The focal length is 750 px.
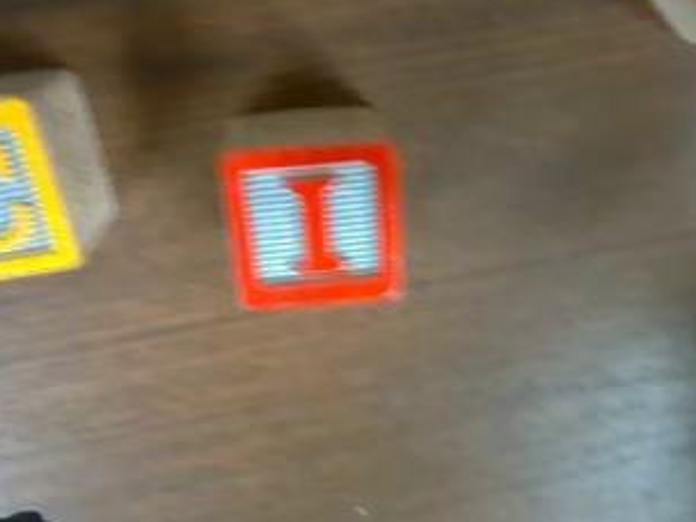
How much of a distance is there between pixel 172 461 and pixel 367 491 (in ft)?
0.166

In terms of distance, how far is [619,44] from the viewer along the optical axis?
0.156m

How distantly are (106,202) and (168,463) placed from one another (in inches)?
2.76

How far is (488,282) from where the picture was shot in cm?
17.6

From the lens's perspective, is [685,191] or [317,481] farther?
[317,481]

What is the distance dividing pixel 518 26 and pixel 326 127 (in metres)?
0.046

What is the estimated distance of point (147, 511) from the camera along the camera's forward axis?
0.195 meters

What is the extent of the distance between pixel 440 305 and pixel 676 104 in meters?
0.071

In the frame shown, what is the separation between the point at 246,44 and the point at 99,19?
0.027 meters

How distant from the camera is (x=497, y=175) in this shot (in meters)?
0.165

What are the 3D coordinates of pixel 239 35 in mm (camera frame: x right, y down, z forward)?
(-21, -44, 152)

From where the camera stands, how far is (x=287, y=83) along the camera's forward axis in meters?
0.156

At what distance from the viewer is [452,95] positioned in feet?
0.519

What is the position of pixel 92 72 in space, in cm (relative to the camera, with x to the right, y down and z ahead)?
(-4.9, -3.7, 15.3)

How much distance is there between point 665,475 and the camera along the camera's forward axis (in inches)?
7.98

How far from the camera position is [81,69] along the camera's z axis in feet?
0.502

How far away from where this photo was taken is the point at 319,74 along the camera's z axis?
0.509ft

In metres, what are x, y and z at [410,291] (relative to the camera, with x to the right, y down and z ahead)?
(0.015, 0.007, 0.175)

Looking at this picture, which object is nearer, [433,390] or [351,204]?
[351,204]

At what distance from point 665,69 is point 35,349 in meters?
0.154

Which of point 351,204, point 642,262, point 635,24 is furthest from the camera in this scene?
point 642,262

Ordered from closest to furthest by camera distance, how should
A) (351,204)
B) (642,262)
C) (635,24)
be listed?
1. (351,204)
2. (635,24)
3. (642,262)
